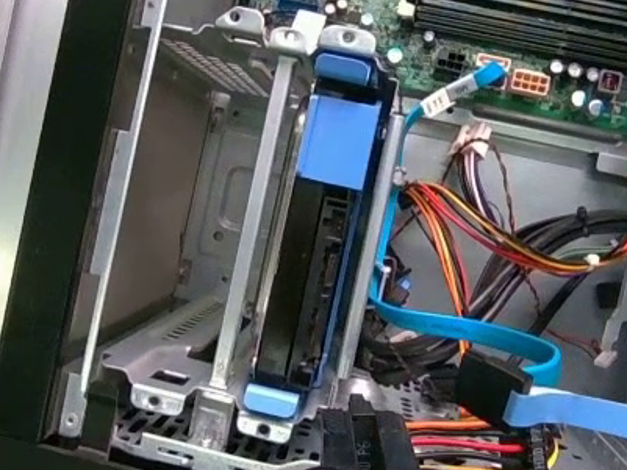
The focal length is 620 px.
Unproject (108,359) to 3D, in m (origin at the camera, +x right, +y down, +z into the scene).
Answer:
(-0.068, 0.041, 0.207)

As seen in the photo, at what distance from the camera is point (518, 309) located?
0.34 meters

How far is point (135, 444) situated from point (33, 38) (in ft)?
0.89

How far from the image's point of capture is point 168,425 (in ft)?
0.68

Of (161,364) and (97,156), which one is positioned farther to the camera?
(161,364)

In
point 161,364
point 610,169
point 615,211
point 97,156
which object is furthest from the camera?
point 610,169

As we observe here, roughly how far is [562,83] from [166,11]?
0.21 metres

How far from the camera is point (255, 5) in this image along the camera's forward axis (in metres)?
0.33

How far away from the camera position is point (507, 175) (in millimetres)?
329

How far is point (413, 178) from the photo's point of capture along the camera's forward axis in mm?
337

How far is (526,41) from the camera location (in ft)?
1.02

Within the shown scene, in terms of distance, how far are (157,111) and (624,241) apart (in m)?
0.22

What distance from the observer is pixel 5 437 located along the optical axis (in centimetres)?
18.8

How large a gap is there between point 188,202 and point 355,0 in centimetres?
14.1

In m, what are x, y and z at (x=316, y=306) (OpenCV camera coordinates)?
(0.001, 0.023, 0.198)

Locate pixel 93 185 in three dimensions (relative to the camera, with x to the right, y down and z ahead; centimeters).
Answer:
(-6.5, -1.5, 18.1)

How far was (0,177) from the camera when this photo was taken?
1.207 ft

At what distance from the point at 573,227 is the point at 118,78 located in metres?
0.20

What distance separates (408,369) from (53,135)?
179 millimetres

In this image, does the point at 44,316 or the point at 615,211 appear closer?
the point at 44,316

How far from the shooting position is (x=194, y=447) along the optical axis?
189mm

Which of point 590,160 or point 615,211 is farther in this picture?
point 590,160

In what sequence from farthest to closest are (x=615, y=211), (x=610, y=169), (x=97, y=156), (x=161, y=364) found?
(x=610, y=169)
(x=615, y=211)
(x=161, y=364)
(x=97, y=156)
